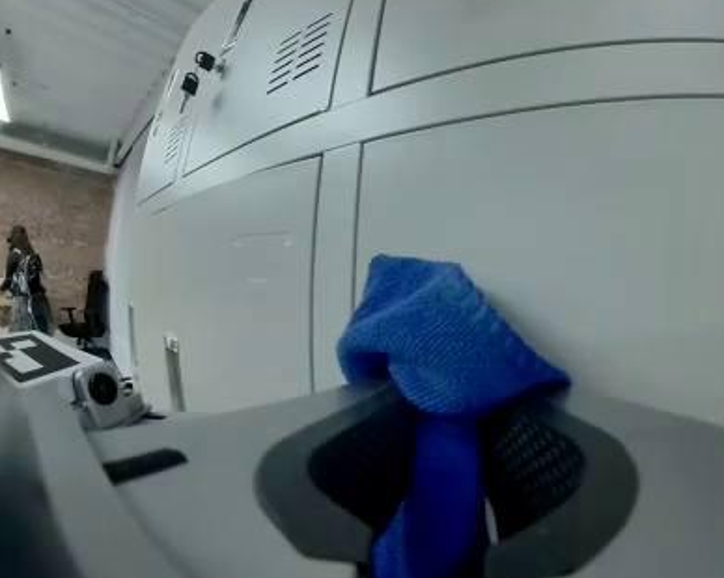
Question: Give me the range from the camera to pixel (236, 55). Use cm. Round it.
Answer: 27 cm

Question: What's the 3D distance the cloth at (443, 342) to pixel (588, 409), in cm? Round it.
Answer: 5 cm

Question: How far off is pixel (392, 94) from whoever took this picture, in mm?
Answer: 132 mm

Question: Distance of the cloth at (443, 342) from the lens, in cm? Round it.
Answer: 8 cm

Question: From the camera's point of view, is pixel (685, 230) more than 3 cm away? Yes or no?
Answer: yes

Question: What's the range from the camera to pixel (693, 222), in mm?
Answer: 53 mm

